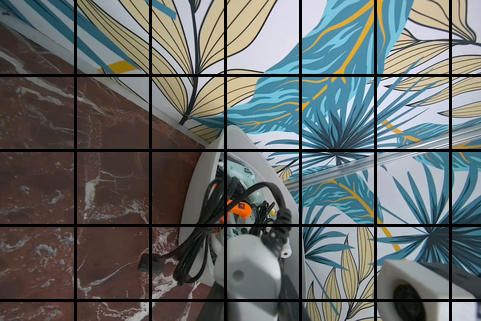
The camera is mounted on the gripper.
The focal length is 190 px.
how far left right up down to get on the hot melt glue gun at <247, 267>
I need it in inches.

left by 0.1, up by 0.9

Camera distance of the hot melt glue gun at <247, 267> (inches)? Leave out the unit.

3.0

